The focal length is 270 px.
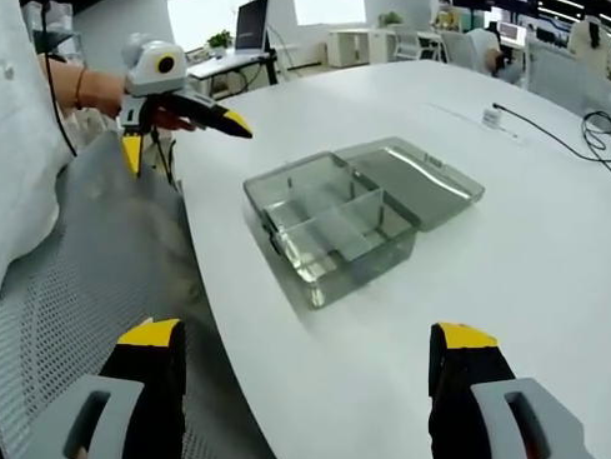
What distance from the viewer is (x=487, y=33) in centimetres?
122.4

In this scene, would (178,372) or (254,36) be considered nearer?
(178,372)

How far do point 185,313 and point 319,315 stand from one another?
12.7cm

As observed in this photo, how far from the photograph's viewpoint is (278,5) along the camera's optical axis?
11.563 feet

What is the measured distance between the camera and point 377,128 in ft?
1.515

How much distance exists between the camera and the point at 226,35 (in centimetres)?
255.7

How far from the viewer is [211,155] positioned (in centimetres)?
47.1

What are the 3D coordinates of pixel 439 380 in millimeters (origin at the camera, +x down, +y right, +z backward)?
(77, 66, -104)

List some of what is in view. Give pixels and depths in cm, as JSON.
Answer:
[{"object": "box", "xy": [332, 221], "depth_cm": 24.0}]

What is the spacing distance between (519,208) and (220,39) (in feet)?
11.512

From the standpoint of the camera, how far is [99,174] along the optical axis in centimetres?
23.6

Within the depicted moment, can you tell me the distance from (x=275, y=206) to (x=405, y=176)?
0.160m

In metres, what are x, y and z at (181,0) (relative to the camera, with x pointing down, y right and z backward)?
(-3.849, -2.170, -2.855)

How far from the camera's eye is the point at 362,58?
13.579ft

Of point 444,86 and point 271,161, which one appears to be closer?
point 271,161

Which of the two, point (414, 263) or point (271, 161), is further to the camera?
point (271, 161)

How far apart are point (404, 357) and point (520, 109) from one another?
76.7 centimetres

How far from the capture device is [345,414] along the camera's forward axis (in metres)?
0.154
